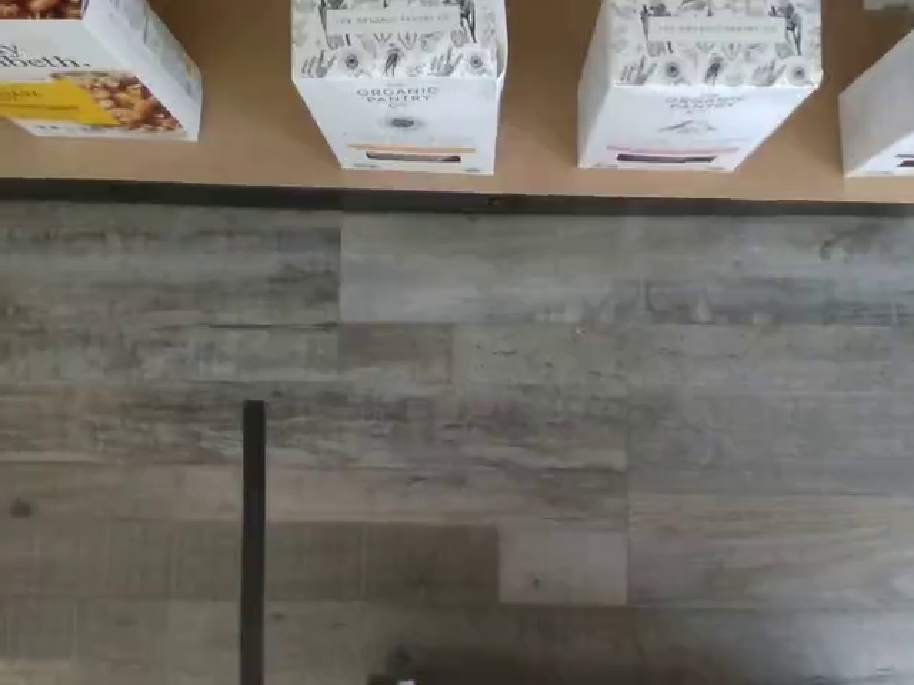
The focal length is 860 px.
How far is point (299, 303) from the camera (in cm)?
74.9
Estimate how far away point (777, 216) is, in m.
0.74
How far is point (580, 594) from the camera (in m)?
0.72
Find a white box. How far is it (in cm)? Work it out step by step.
Location: (397, 79)
Endpoints: (296, 87), (501, 87)
Size in the image = 501 − 296 = 205 px
Real size ≈ 12.2 cm
Depth = focal length × real size / size in the image = 860 × 12.2 / 205 = 51.2 cm
